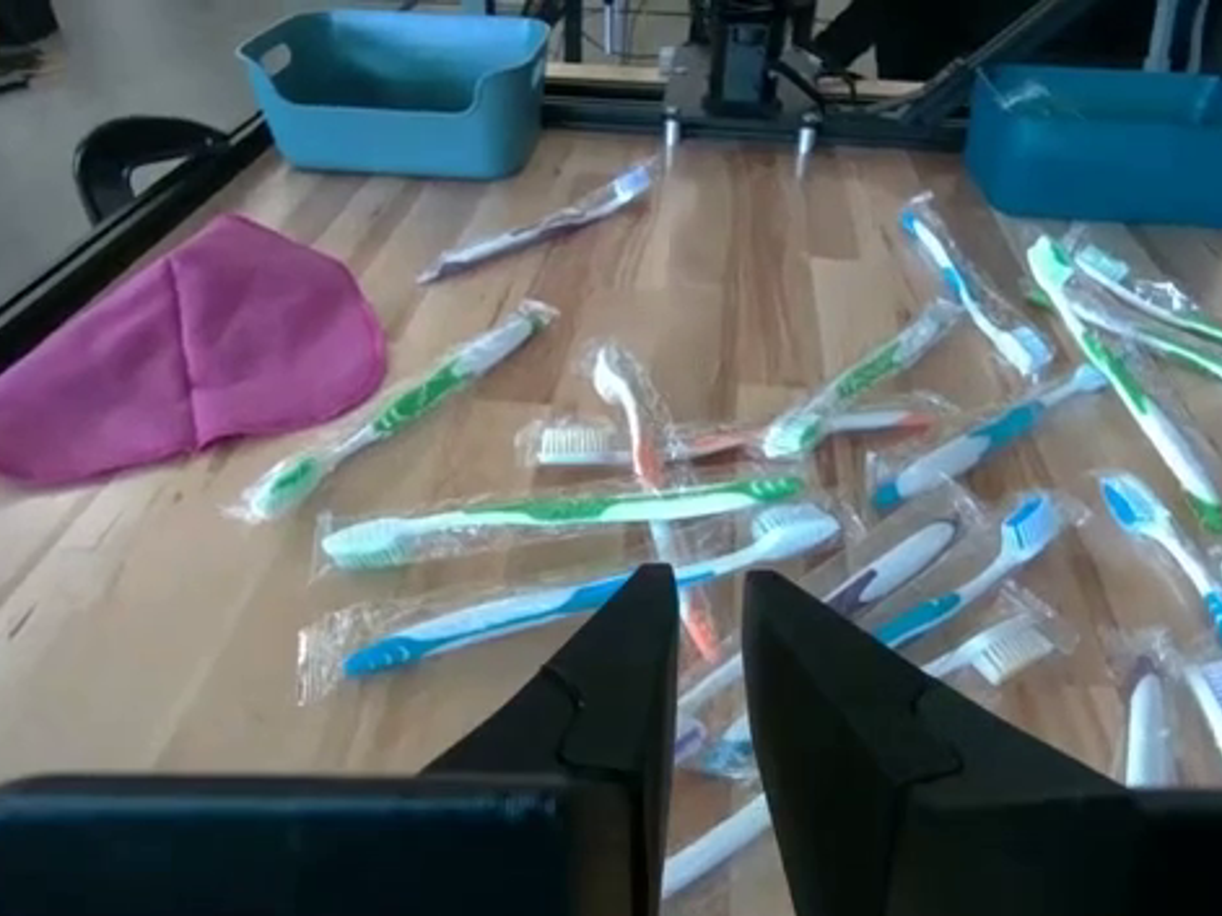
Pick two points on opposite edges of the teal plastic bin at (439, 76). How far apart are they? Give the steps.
Real size: about 19.7 cm
Opposite edges: (253, 87), (541, 100)
Size in pixels = sqrt((541 - 253)^2 + (100 - 87)^2) = 288 px
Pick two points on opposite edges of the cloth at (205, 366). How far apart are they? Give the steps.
Real size: about 19.2 cm
Opposite edges: (31, 484), (345, 272)
Size in pixels = sqrt((345 - 31)^2 + (484 - 272)^2) = 379 px
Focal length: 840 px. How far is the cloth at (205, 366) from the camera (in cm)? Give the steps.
Distance = focal length * real size / size in pixels = 840 * 19.2 / 379 = 42.6 cm
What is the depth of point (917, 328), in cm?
45.0
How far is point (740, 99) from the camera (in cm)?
67.1
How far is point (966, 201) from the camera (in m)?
0.598
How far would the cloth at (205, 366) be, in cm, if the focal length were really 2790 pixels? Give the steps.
Distance = focal length * real size / size in pixels = 2790 * 19.2 / 379 = 141.3 cm
